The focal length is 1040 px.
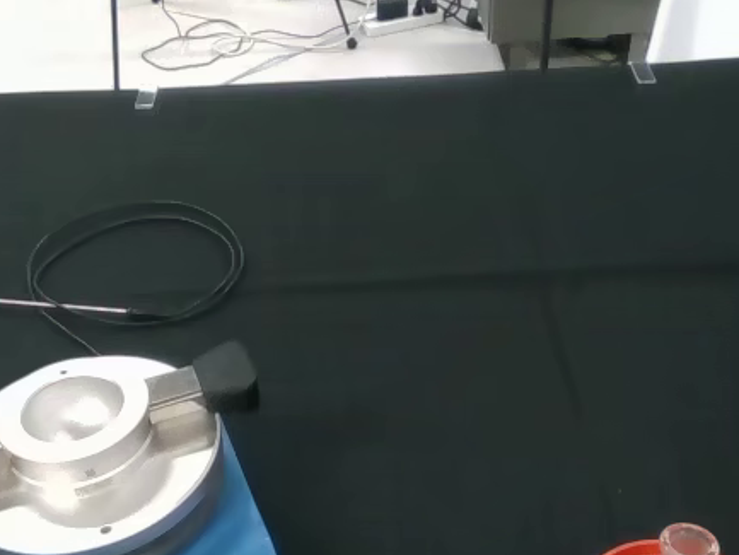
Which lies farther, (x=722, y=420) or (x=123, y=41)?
(x=123, y=41)

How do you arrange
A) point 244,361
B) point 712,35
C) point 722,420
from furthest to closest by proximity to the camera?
1. point 712,35
2. point 722,420
3. point 244,361

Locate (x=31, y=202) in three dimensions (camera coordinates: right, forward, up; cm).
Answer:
(-29.1, 90.9, 6.4)

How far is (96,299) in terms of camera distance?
0.800 m

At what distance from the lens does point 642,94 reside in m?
1.033

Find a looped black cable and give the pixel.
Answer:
(135, 262)

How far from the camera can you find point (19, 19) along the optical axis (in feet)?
9.589

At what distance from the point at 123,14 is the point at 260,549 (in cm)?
267.5

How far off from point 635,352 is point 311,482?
0.828 ft

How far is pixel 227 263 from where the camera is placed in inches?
32.75

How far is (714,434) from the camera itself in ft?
2.201

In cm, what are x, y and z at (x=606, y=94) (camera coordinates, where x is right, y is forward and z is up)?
(23.3, 103.5, 17.9)

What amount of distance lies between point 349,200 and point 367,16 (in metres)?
2.142

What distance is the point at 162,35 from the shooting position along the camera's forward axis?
9.428ft

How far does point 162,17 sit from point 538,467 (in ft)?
8.365

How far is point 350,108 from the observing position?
40.54 inches

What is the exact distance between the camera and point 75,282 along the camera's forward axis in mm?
818
